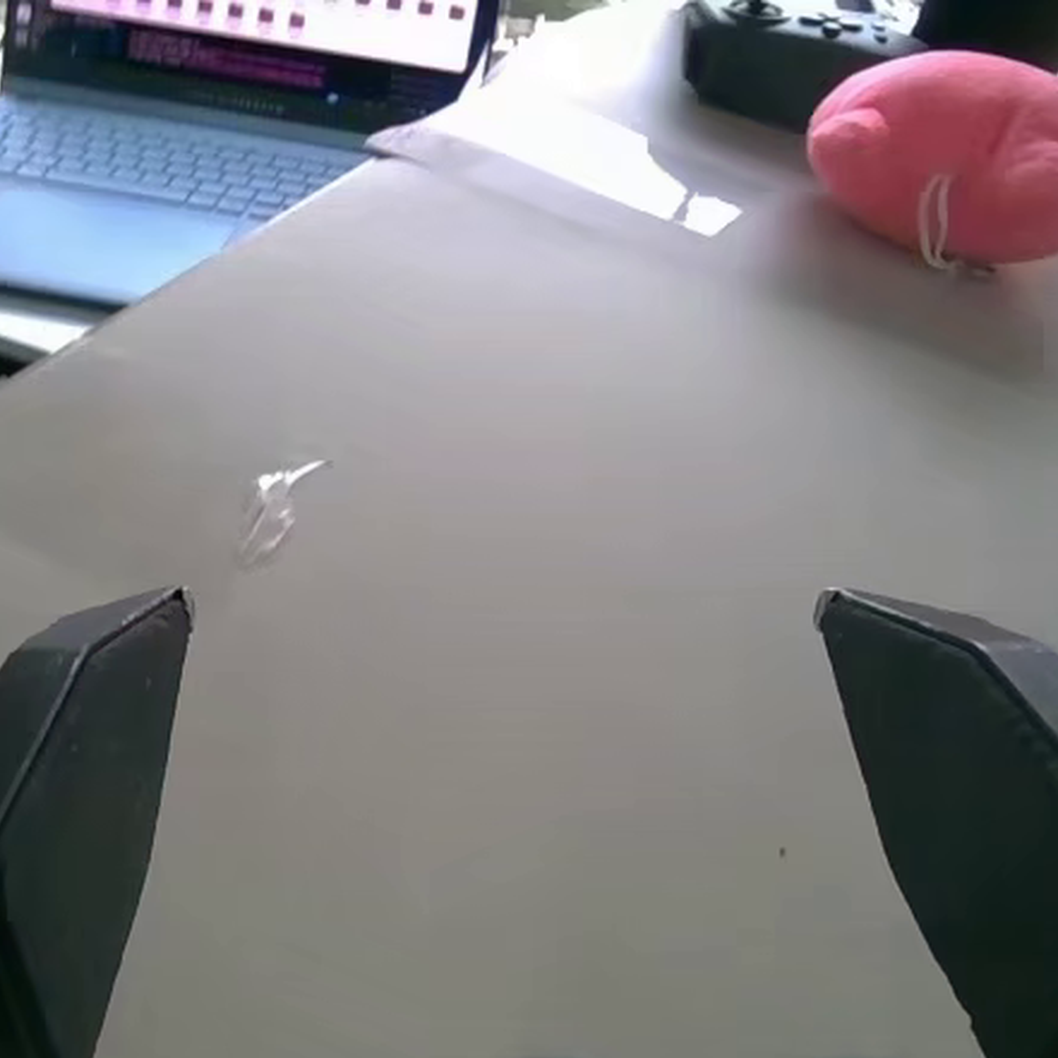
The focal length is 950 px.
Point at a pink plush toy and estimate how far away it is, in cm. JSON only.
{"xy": [970, 149], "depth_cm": 28.1}
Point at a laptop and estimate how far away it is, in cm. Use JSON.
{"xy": [178, 145], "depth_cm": 50.8}
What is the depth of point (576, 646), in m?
0.172
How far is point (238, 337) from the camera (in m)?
0.229
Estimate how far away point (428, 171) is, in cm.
31.1
